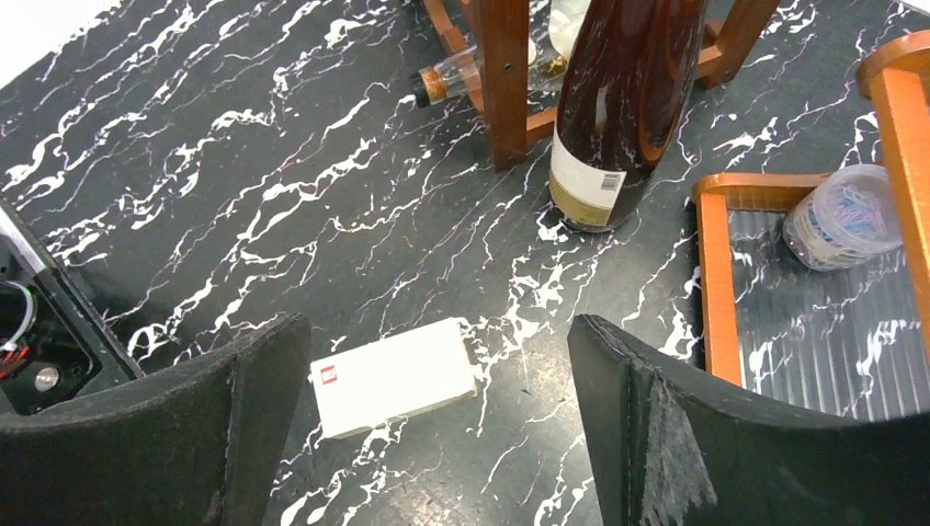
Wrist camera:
which is farther from the gripper fingertips, the wine rack near (x=511, y=132) or the wine bottle near (x=641, y=37)?
=> The wine rack.
Would 20cm of travel straight ahead put the fingertips short of the small white box near (x=398, y=377)?
=> No.
relative to the small white box near (x=398, y=377), is the wine bottle near (x=641, y=37) left or right in the picture?
=> Right.
